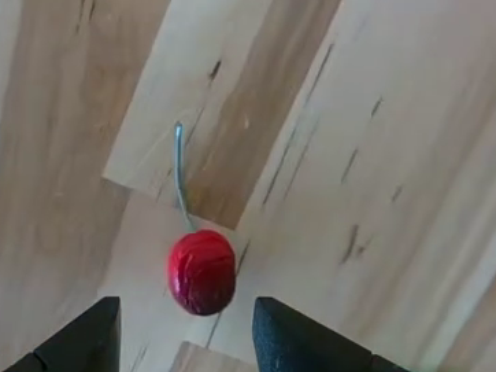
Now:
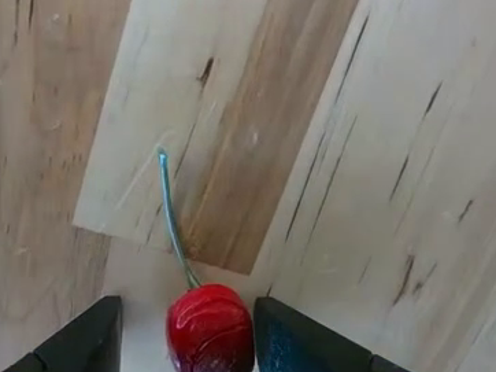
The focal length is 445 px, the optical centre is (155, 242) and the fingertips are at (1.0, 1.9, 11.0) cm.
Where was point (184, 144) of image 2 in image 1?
[193, 124]
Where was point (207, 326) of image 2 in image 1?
[202, 257]
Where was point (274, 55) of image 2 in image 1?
[265, 62]
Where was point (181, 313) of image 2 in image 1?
[182, 247]
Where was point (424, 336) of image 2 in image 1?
[363, 292]
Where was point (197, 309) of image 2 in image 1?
[194, 245]
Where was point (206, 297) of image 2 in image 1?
[201, 237]
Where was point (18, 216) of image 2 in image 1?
[60, 166]
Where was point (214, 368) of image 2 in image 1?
[204, 290]
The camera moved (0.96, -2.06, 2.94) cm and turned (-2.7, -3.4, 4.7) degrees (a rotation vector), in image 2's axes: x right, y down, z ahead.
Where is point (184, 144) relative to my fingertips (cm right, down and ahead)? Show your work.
Match in image 1: (193, 124)
Lens distortion: small
Without the rotation = (193, 124) rotated by (2.7, 3.4, -4.7) degrees = (210, 97)
Disparity in y = 97 - 144 = -47 px
Pixels from centre = 97 - 242 = -145 px
Depth = (focal length · move down - pixels from centre · move ahead) / disparity = (445 · (-2.06) - (-145) · 2.94) / (-47) = (-916.7 - (-426.3)) / (-47) = -490.4 / (-47) = 10.4 cm
Right of the camera = (x - centre x) · depth / focal length = (184 - 155) · 10.4 / 445 = 0.7 cm
Down from the camera = (y - centre y) · depth / focal length = (144 - 242) · 10.4 / 445 = -2.3 cm
Offset = (right, down, depth) - fingertips = (0.7, -2.3, 10.4) - (1.0, 1.9, 11.0) = (-0.3, -4.2, -0.6) cm
Between the fingers? no
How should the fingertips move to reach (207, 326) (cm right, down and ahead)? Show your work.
Match in image 1: (202, 257)
Lens distortion: small
Without the rotation = (202, 257) rotated by (2.7, 3.4, -4.7) degrees = (229, 231)
Disparity in y = 231 - 326 = -95 px
Pixels from centre = 231 - 242 = -11 px
Depth = (focal length · move down - pixels from centre · move ahead) / disparity = (445 · (-2.06) - (-11) · 2.94) / (-95) = (-916.7 - (-32.34)) / (-95) = -884.36 / (-95) = 9.3 cm
Right of the camera = (x - centre x) · depth / focal length = (207 - 155) · 9.3 / 445 = 1.1 cm
Down from the camera = (y - centre y) · depth / focal length = (326 - 242) · 9.3 / 445 = 1.8 cm
Offset = (right, down, depth) - fingertips = (1.1, 1.8, 9.3) - (1.0, 1.9, 11.0) = (0.1, -0.1, -1.7) cm
Between the fingers? yes
